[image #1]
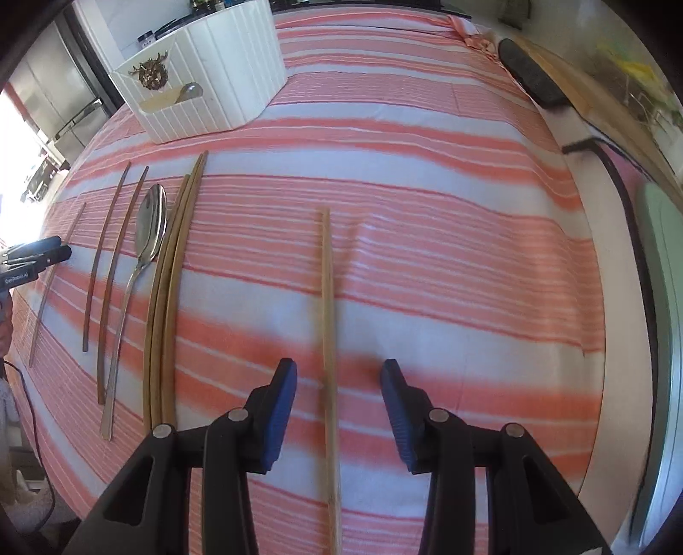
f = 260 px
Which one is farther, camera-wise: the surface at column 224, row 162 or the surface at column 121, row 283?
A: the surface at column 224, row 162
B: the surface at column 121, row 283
A
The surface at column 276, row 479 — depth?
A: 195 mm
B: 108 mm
B
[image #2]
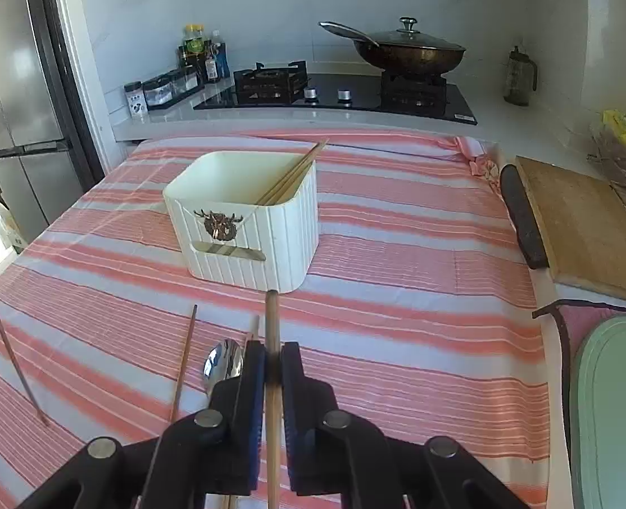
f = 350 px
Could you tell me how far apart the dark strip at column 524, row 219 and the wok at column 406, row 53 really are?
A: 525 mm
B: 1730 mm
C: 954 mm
A
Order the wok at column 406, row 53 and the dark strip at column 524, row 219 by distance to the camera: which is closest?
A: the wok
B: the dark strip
B
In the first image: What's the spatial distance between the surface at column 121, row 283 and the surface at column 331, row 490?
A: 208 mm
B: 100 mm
A
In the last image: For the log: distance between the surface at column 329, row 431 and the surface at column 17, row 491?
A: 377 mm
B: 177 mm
A
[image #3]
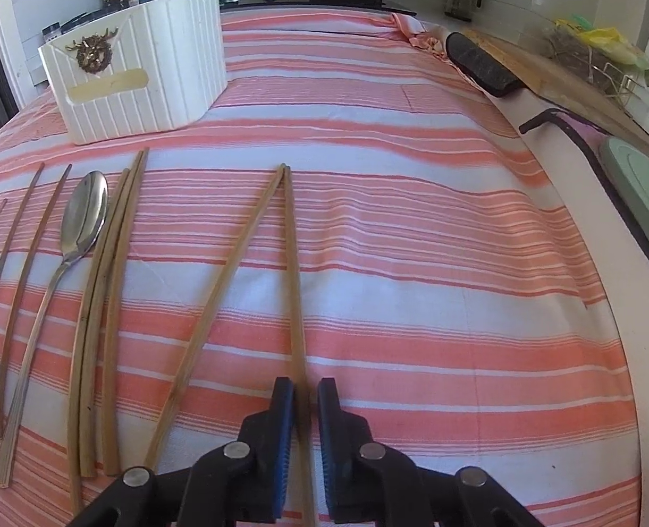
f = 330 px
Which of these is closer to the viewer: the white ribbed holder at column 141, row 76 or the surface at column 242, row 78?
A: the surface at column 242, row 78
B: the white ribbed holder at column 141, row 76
B
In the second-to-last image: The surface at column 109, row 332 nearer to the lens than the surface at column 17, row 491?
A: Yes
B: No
B
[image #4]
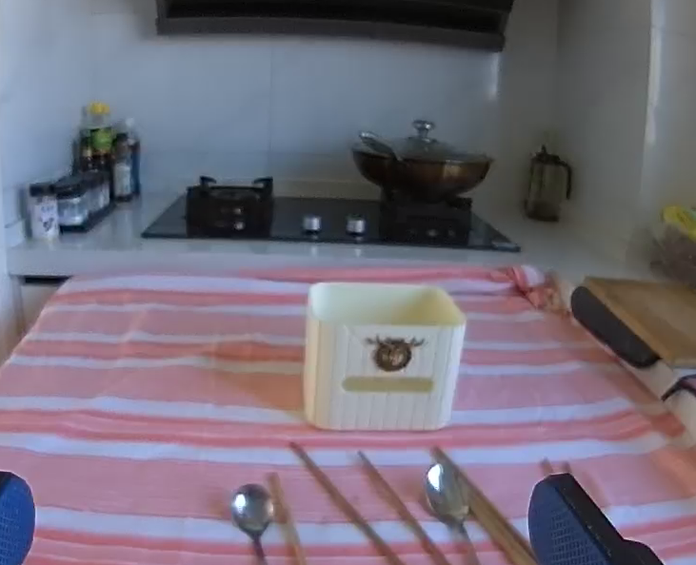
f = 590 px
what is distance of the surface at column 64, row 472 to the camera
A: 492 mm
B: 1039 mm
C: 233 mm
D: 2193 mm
A
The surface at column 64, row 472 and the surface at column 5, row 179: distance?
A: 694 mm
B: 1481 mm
A
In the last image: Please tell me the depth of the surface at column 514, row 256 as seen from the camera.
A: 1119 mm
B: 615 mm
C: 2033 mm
A
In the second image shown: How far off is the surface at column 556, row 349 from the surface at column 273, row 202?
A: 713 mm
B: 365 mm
B
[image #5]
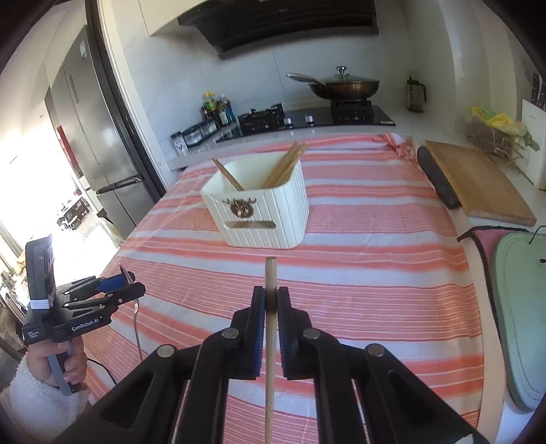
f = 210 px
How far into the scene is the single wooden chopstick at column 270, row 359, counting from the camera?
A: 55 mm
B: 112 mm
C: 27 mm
B
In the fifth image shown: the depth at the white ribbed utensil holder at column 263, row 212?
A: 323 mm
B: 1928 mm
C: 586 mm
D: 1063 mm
A
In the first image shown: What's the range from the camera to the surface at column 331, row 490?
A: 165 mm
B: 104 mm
B
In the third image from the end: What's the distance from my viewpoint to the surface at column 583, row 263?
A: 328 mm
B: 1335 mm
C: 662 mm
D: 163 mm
D
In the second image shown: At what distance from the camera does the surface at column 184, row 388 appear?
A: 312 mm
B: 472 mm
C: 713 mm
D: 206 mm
A
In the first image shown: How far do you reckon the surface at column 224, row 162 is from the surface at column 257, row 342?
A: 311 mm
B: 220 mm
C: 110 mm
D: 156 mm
D
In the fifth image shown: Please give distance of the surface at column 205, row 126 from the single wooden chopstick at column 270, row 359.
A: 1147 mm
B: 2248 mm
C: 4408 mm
A
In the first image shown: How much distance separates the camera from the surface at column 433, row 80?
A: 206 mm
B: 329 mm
A
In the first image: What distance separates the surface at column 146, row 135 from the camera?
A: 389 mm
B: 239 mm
B
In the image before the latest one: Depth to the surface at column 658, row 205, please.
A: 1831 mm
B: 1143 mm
B
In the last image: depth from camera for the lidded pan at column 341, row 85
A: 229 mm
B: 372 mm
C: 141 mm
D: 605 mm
D
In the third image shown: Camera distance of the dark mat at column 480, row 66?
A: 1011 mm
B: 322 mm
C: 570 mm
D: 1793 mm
B
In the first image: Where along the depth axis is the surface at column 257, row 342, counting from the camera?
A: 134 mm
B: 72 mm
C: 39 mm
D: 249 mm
A
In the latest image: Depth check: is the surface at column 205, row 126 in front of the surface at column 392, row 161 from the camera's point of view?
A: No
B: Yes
A
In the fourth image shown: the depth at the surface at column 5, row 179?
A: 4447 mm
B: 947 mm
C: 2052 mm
B
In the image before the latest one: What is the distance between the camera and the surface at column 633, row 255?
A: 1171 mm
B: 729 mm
A
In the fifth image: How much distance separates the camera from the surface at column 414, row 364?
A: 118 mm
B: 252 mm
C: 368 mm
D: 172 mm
D
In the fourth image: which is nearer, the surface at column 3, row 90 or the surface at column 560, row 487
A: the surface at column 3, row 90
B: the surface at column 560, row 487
B
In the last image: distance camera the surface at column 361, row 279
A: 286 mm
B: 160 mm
A
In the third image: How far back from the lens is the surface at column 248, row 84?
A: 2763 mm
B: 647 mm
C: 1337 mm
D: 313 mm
D
